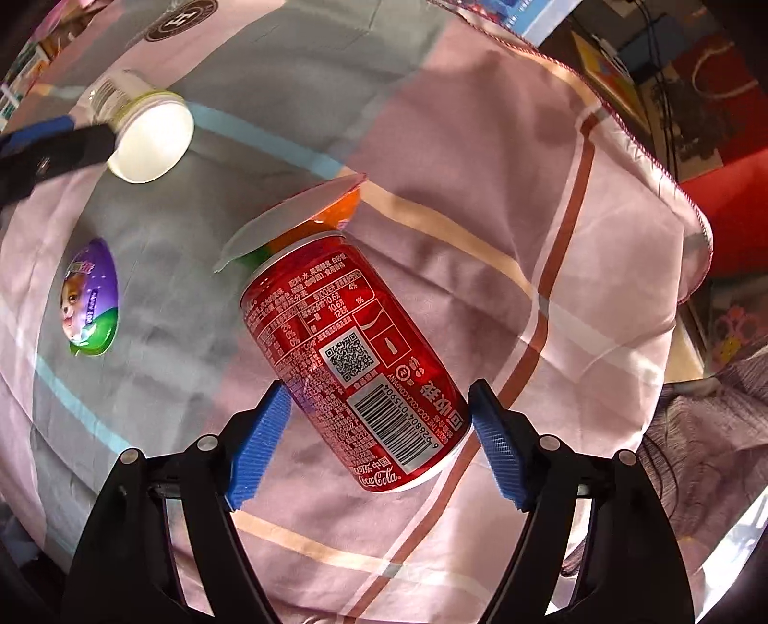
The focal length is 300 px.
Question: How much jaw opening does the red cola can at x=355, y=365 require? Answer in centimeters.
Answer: It's about 4.9 centimeters across.

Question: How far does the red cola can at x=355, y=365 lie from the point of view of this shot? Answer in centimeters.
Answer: 9.0 centimeters or so.

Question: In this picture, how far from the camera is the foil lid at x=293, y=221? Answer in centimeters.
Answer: Its depth is about 9.9 centimeters.

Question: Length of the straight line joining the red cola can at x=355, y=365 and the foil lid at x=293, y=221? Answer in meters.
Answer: That's roughly 0.055 meters.

